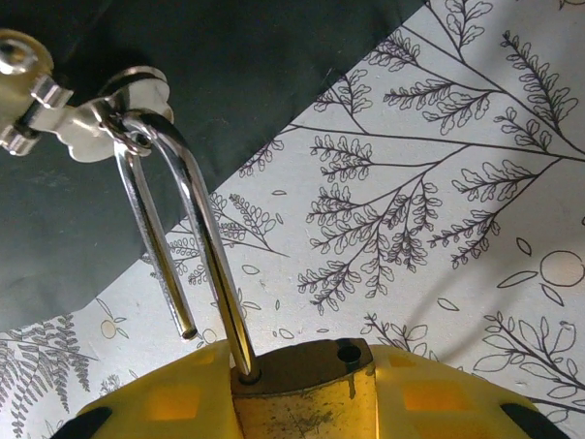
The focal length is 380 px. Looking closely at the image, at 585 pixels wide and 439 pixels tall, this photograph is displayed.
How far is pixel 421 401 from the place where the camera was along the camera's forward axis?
72 mm

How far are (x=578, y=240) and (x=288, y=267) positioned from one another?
0.077 meters

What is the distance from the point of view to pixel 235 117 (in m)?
0.105

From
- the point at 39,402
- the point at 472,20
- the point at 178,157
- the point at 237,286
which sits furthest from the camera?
the point at 39,402

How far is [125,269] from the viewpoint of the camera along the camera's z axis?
0.149 meters

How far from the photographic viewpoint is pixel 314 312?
0.116 meters

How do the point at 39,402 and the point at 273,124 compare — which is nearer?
the point at 273,124

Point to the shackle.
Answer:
(197, 231)

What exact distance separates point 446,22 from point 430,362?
0.274 ft

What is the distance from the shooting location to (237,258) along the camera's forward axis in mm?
127

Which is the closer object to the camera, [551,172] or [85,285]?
[551,172]

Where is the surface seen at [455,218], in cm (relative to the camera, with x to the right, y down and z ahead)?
(4.3, 0.0, 9.7)

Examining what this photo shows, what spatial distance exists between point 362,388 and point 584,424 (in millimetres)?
57

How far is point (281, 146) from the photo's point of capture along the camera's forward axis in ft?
0.388

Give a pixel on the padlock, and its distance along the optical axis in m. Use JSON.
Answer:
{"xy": [300, 382], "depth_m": 0.076}

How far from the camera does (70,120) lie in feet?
0.235

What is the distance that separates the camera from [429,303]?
101mm

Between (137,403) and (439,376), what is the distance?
0.186ft

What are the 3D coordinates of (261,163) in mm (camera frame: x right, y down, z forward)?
(-10, -18, 121)
